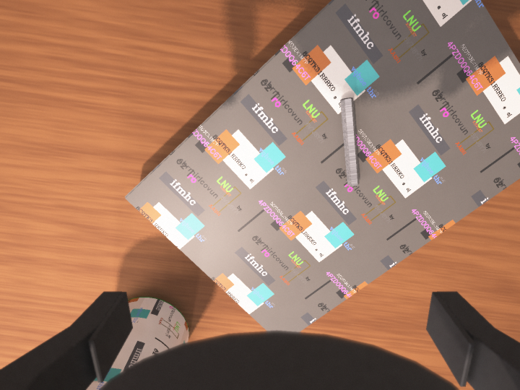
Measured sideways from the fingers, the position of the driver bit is 4.3 cm right.
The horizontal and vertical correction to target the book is 0.9 cm right and 2.1 cm up.
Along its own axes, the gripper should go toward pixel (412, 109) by 7.9 cm right and 5.4 cm up.
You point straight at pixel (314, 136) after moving 2.3 cm right and 3.9 cm up.
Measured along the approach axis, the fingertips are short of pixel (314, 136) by 11.4 cm.
